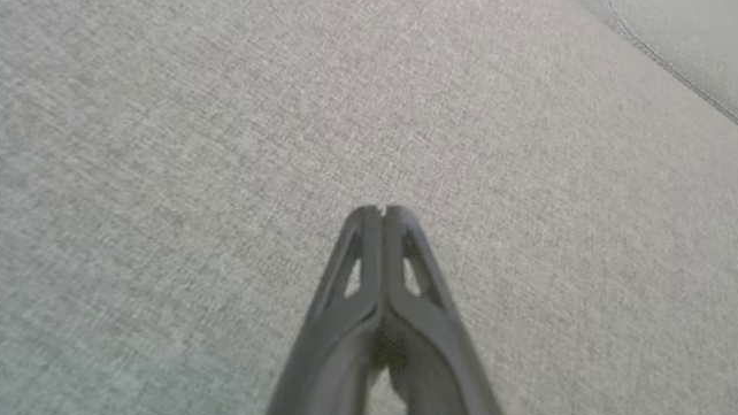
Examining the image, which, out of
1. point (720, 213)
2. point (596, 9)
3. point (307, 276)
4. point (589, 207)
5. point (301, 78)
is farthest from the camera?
point (596, 9)

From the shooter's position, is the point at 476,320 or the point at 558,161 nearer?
the point at 476,320

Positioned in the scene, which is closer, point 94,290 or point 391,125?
point 94,290

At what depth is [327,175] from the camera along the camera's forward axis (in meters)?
0.16

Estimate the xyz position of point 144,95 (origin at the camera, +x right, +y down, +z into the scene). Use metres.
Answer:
(-0.058, -0.029, 0.144)

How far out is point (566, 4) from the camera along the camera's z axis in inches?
13.47

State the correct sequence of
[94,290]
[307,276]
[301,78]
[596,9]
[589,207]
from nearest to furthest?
[94,290] < [307,276] < [301,78] < [589,207] < [596,9]

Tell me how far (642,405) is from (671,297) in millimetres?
51

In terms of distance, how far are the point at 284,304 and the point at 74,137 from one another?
0.205 feet

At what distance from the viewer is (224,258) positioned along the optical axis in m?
0.13

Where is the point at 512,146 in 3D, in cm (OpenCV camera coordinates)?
(5.3, -2.2, 20.5)

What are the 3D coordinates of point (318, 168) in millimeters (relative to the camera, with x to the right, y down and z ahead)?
(-14, -11, 158)

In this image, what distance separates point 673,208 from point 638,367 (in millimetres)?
90

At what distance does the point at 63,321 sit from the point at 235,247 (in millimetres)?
39

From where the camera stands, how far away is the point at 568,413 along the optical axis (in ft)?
0.50

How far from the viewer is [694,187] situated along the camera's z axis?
0.842 feet

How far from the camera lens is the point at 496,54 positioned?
24.0 cm

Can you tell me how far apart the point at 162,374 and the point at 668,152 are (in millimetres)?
248

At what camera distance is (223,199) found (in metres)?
0.14

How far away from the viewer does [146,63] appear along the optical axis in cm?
15.0

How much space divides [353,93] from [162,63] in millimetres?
59

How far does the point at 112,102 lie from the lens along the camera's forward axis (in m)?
0.14

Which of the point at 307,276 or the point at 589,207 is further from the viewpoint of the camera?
the point at 589,207
